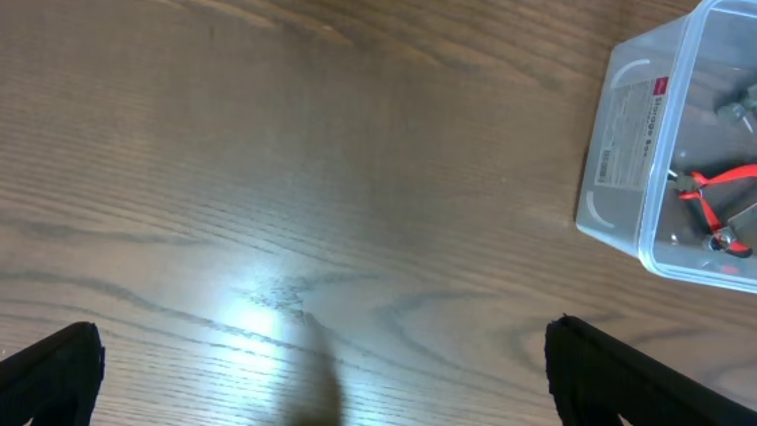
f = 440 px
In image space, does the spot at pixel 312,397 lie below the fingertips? yes
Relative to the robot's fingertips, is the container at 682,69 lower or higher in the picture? higher
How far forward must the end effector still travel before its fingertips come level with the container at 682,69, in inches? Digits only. 8.5
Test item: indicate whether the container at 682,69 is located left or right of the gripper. right
